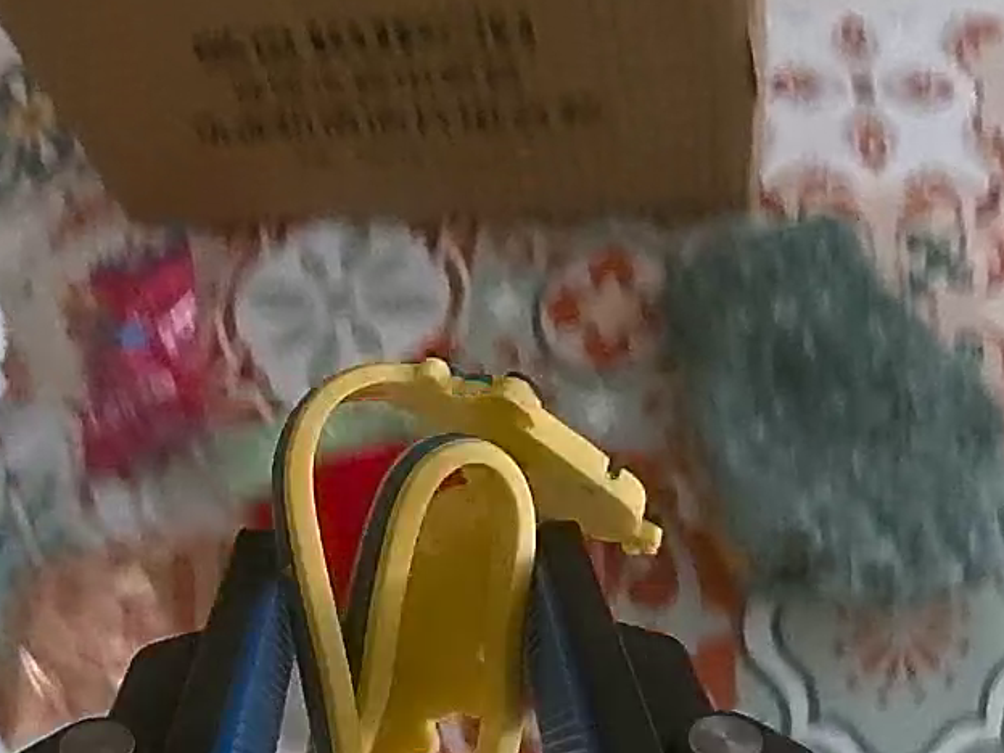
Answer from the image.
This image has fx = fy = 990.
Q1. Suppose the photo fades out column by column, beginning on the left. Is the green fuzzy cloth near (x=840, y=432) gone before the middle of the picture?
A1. No.

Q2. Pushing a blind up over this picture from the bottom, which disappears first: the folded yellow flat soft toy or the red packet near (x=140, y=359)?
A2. The folded yellow flat soft toy.

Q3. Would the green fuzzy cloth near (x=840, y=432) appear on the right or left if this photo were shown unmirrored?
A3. Right.

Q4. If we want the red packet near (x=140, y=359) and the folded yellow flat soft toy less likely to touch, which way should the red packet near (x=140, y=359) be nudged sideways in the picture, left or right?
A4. Left.

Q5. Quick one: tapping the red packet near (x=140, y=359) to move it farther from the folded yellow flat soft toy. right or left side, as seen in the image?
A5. Right.

